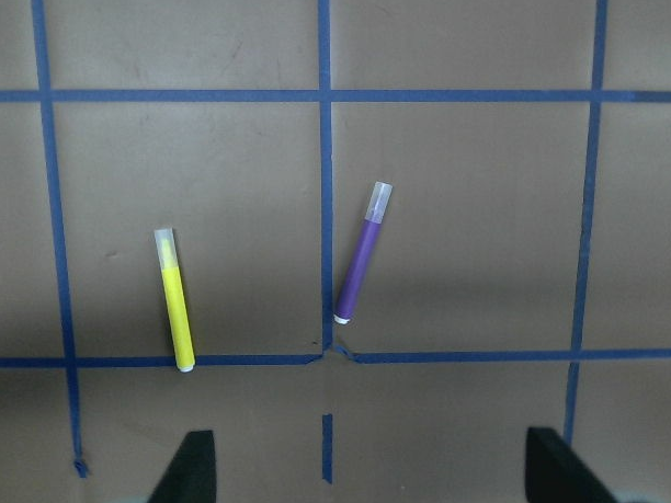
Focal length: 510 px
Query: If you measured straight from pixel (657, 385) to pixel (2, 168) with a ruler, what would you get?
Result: approx. 25.2in
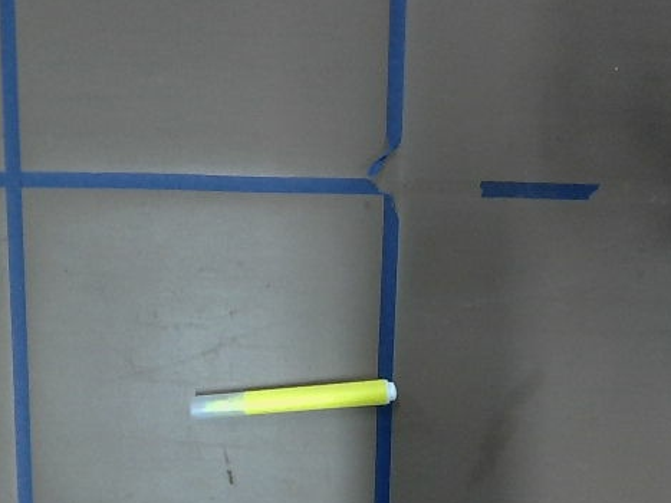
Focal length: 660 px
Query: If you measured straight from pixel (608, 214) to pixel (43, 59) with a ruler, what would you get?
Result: approx. 14.4in
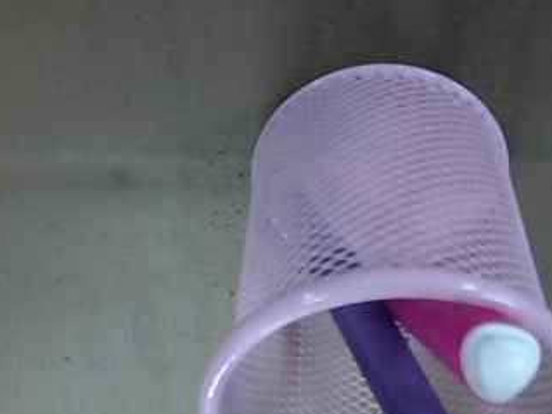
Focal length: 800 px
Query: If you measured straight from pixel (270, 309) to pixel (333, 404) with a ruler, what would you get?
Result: approx. 3.0in
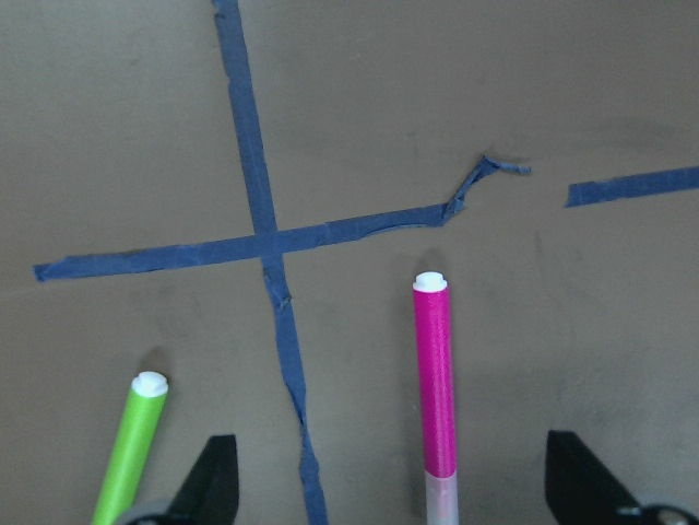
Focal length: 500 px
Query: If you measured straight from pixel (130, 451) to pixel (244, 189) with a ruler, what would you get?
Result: approx. 5.0in
